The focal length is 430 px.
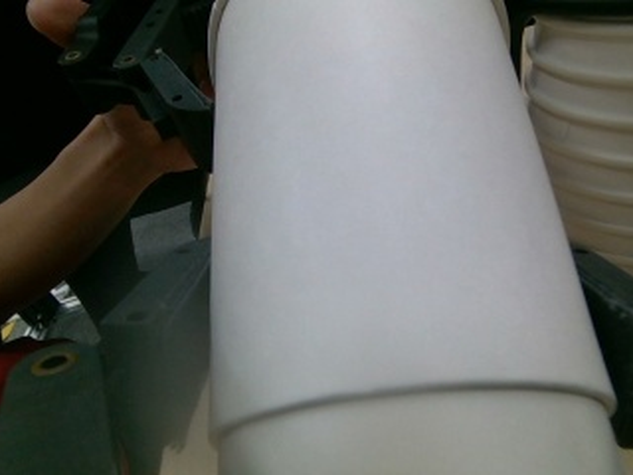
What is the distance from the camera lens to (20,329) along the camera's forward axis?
1.12 metres

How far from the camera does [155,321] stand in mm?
63

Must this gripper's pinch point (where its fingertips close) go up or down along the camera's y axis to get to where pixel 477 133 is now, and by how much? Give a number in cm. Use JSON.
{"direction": "up", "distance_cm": 2.2}

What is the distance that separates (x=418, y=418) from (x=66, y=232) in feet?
0.96

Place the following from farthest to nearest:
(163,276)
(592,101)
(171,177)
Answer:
(171,177)
(592,101)
(163,276)

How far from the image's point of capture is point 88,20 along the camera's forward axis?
149mm

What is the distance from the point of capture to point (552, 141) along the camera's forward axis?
150 mm

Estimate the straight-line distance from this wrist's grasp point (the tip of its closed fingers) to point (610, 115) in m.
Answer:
0.09

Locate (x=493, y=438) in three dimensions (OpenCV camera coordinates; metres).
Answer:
(0.020, 0.022, 0.046)

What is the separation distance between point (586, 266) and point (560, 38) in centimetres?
9.2

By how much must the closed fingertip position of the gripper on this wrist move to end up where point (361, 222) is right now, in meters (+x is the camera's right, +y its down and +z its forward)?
(-0.009, -0.008, -0.055)

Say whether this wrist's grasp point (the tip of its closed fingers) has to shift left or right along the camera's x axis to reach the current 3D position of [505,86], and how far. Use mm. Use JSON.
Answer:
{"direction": "right", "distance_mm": 17}

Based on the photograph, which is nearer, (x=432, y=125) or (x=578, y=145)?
(x=432, y=125)

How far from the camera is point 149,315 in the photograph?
0.211 ft

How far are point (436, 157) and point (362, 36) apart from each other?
0.074 ft

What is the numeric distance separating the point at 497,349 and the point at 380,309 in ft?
0.05

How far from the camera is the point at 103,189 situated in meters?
0.27

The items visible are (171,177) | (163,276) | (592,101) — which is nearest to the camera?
(163,276)

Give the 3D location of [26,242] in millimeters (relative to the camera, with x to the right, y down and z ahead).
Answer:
(-184, 3, 283)

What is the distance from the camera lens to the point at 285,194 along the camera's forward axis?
0.06 m

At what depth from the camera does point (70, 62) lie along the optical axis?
0.14 meters

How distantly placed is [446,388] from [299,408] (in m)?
0.02

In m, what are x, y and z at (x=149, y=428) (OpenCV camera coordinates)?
(-0.025, 0.028, 0.065)

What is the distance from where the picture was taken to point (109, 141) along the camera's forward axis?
10.18 inches

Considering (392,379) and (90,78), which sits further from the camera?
(90,78)

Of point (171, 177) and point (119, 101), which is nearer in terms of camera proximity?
point (119, 101)
